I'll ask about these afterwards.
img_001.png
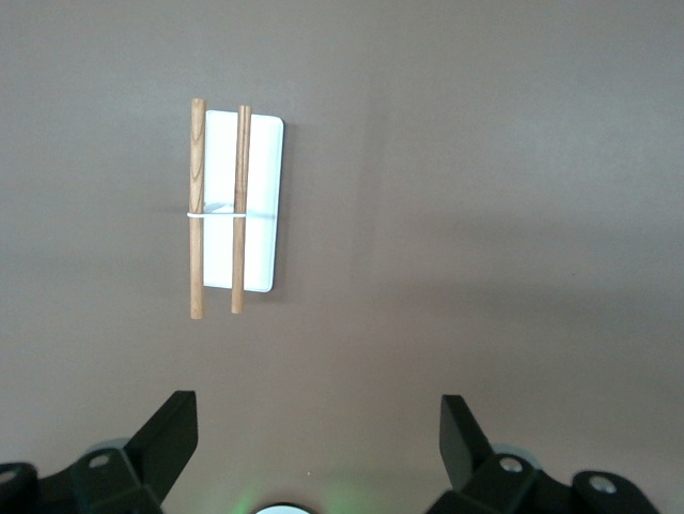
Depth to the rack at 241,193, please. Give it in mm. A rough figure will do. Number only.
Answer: 468
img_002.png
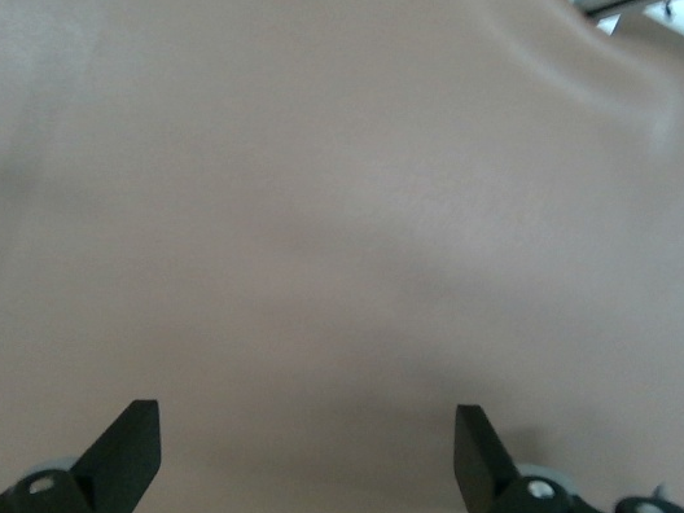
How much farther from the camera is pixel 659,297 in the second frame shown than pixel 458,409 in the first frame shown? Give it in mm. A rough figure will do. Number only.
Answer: 461
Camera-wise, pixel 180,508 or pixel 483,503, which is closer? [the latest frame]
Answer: pixel 483,503
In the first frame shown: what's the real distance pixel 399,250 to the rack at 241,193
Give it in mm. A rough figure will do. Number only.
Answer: 230
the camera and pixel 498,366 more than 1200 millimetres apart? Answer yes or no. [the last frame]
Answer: no
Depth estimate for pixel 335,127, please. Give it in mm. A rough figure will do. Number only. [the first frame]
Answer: 543
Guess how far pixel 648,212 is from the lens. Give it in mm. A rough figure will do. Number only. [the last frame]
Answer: 569
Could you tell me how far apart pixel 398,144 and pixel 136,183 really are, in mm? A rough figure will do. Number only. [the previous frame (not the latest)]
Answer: 360
